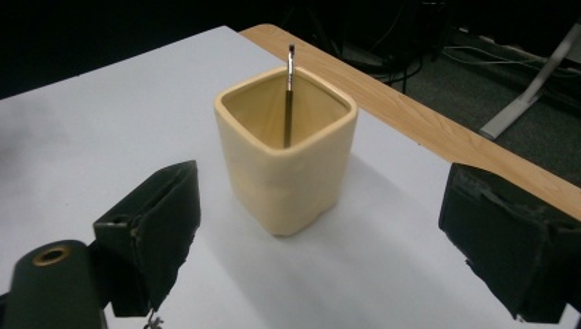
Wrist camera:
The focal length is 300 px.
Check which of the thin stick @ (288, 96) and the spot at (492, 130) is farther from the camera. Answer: It would be the spot at (492, 130).
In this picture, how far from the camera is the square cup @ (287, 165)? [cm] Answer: Maybe 18.4 centimeters.
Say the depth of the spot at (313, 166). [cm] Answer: Close to 20.2 centimeters.
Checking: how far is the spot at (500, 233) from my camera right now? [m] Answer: About 0.070 meters from the camera.
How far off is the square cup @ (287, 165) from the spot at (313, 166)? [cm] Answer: ~2.5 centimeters
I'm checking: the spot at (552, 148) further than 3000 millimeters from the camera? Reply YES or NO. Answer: NO
